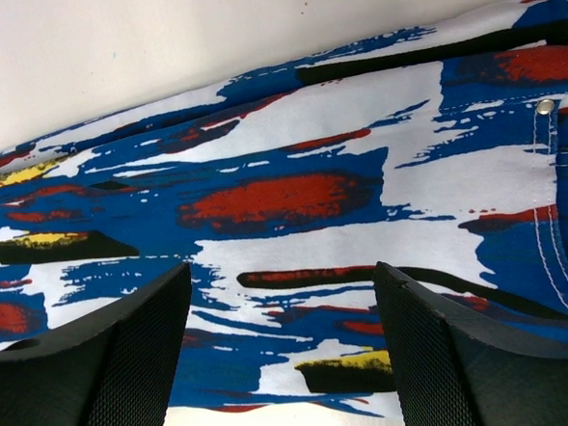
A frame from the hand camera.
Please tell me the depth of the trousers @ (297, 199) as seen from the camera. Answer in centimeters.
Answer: 23.3
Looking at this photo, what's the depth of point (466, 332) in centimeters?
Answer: 7.9
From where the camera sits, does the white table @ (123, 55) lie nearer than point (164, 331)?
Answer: no
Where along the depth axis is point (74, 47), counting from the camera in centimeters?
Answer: 26.5
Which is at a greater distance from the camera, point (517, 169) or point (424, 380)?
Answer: point (517, 169)
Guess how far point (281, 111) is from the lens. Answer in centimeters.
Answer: 21.5
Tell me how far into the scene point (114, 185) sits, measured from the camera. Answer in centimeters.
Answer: 27.2
